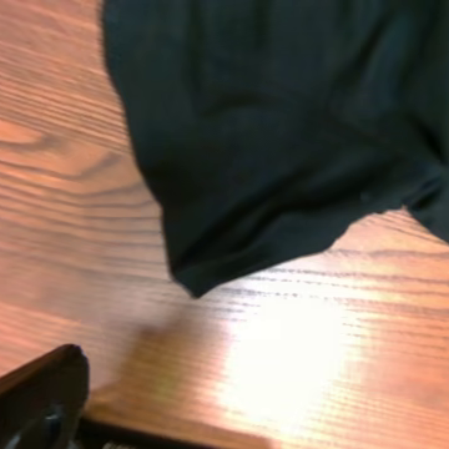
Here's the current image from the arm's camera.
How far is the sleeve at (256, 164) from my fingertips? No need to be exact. 15 centimeters.
